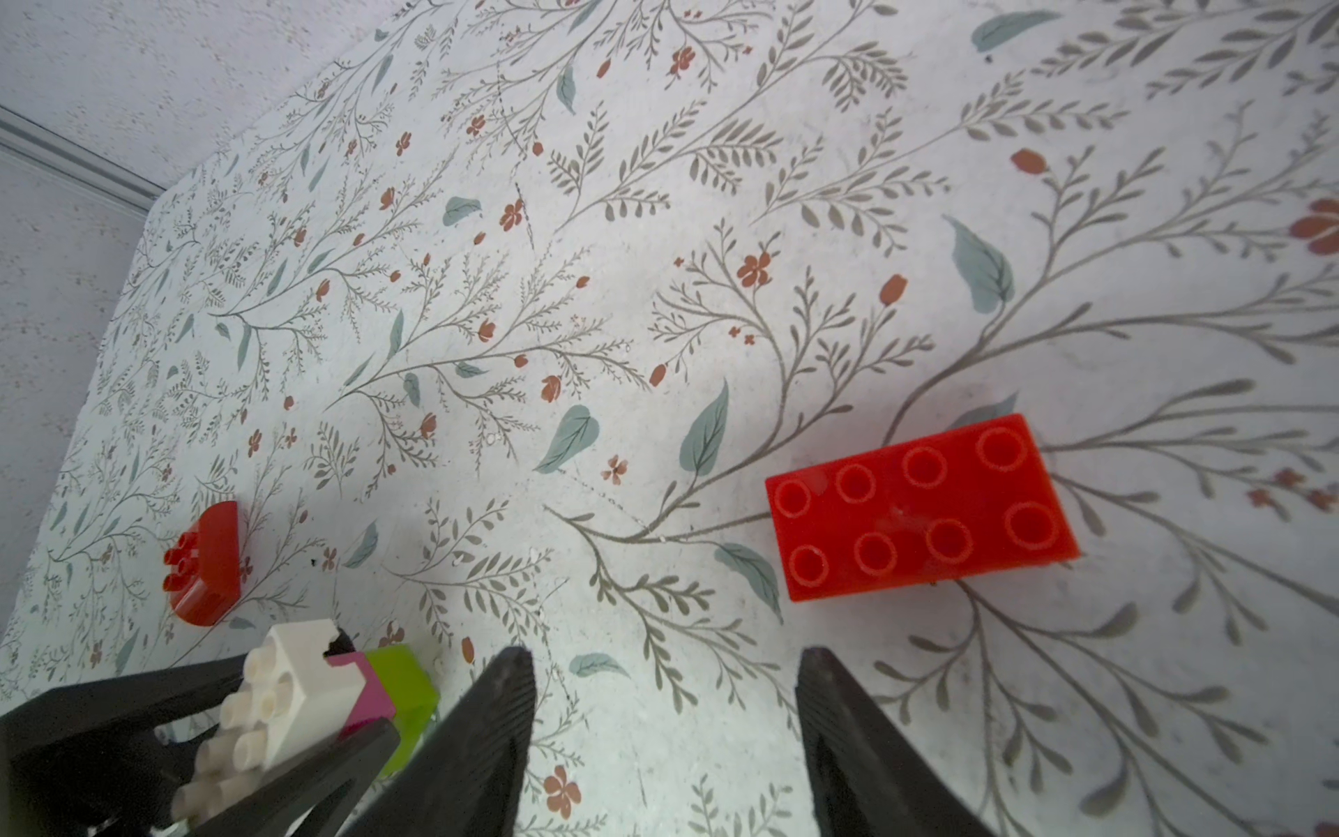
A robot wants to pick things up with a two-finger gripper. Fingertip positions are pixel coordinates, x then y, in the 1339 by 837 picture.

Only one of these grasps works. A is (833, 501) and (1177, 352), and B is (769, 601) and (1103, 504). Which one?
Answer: B

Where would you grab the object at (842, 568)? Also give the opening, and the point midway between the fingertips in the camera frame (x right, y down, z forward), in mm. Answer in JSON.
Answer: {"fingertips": [[871, 419], [936, 631]], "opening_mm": 54, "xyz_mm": [65, 28, 128]}

